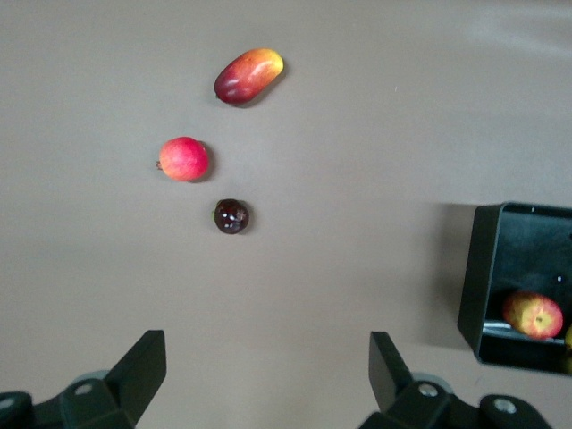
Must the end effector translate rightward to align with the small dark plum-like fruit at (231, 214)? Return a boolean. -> false
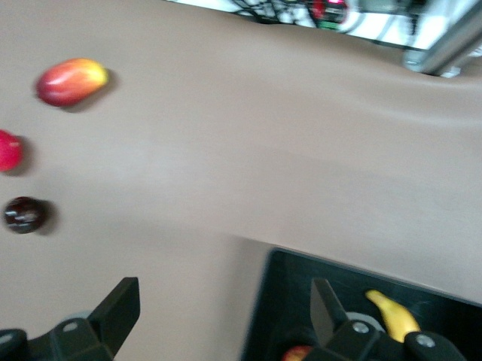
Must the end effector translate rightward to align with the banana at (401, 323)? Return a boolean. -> true
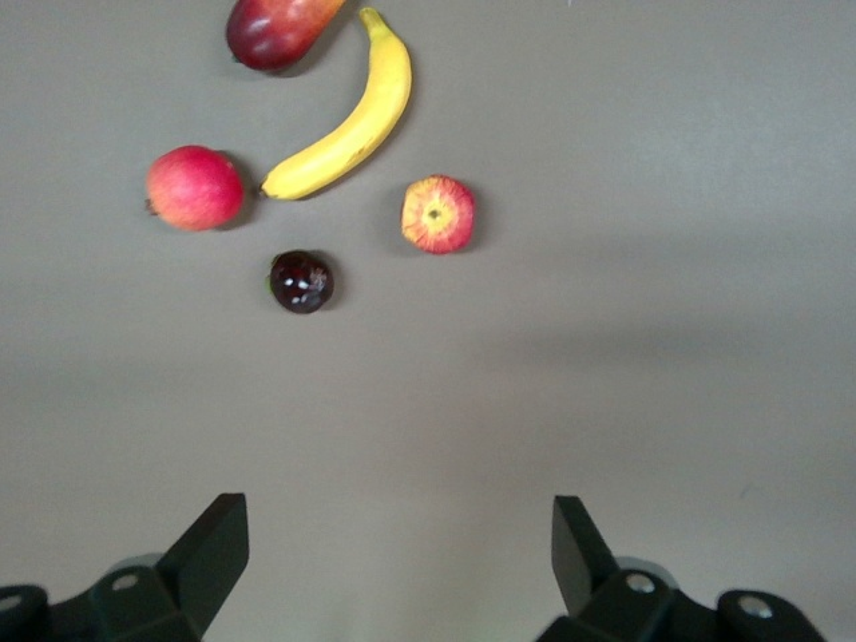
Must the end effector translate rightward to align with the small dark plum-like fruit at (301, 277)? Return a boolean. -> false
